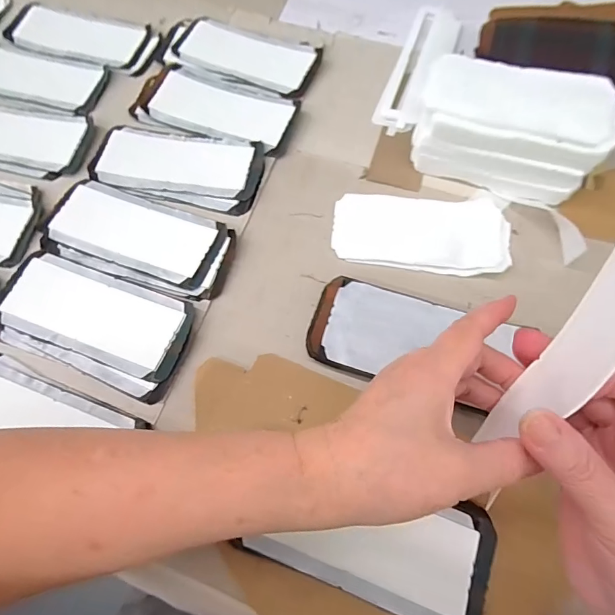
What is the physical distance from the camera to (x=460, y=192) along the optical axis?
0.382 meters

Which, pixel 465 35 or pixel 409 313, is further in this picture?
pixel 465 35

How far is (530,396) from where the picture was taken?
0.224m

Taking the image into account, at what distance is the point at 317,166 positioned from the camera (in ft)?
1.316

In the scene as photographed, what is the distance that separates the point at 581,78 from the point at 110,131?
1.455 feet

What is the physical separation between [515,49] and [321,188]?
0.221m

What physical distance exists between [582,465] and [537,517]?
0.118 meters

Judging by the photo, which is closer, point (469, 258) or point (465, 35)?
point (469, 258)

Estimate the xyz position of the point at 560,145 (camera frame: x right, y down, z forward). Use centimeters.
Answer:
(20.2, -12.9, 32.2)

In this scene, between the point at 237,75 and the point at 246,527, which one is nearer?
the point at 246,527

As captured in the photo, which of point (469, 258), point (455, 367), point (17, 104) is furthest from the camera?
point (17, 104)

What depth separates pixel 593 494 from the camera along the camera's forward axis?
0.172m

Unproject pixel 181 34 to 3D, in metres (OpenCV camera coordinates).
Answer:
(-0.149, -0.322, 0.480)

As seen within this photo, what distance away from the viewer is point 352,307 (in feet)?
1.050

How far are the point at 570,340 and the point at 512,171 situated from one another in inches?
8.31

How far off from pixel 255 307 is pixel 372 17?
1.307 feet

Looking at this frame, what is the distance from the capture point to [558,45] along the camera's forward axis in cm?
37.2

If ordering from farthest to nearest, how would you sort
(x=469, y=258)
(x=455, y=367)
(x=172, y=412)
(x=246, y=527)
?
(x=469, y=258), (x=172, y=412), (x=455, y=367), (x=246, y=527)

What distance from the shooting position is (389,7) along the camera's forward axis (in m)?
0.493

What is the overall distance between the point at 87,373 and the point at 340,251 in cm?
23.2

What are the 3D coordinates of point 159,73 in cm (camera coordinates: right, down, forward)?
(-16.6, -26.2, 45.5)

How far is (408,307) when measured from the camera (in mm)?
321

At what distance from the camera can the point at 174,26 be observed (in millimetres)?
487
